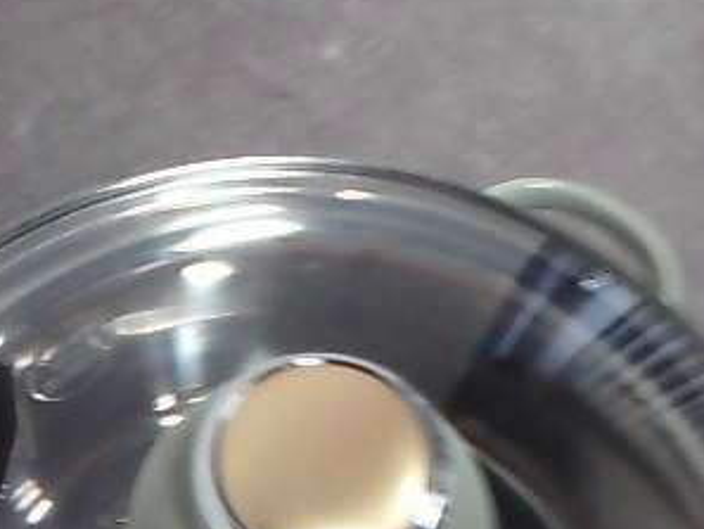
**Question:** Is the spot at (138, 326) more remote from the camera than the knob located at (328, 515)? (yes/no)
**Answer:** yes

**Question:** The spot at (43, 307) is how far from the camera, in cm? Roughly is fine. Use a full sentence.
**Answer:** The camera sees the spot at (43, 307) at a depth of 30 cm.

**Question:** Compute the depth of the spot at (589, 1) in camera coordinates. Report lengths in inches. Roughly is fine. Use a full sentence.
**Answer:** Looking through the camera, the spot at (589, 1) is about 23 in away.

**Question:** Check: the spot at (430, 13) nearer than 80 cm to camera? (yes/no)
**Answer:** yes

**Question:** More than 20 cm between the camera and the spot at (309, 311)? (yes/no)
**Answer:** yes

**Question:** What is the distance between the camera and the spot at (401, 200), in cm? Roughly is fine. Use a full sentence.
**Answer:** The z-distance from the camera to the spot at (401, 200) is 31 cm.

